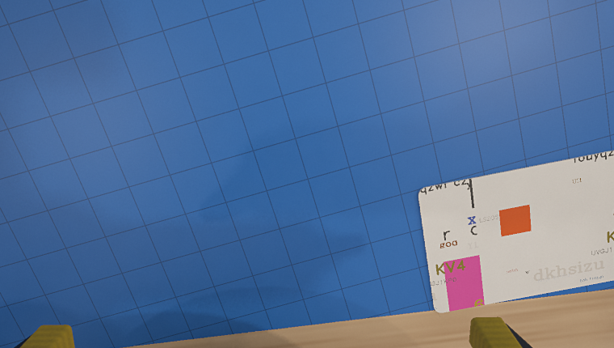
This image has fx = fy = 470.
(1) Give the 3D distance separating the card near (537, 228) and the spot at (114, 14). Answer in centimetres. No need to be exact. Answer in JSON.
Solution: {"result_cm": 17}
(2) Give the 3D distance separating the spot at (44, 222) and the spot at (597, 150). Answer in centimetres. No need to be exact. Answer in JSON.
Solution: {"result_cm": 21}
(3) Give the 3D distance separating the spot at (445, 292) and the spot at (489, 69). Answer in centimetres. No need to be exact. Answer in JSON.
Solution: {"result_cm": 9}
(4) Give the 3D distance separating the spot at (421, 202) and the spot at (395, 204). Answer in centimetres. No need to be exact. Answer in JSON.
Solution: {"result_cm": 1}
(5) At what distance from the camera does the card near (537, 228) appear in centimetres? No need to be exact. Answer in JSON.
Solution: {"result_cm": 18}
(6) How far into the scene is the spot at (597, 150), counting from the camera in centimetres? No need to be exact. Answer in JSON.
Solution: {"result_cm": 17}
(7) I want to know how far the spot at (445, 292) is from the camera. Answer in centimetres. No need to be exact. Answer in JSON.
Solution: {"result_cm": 19}
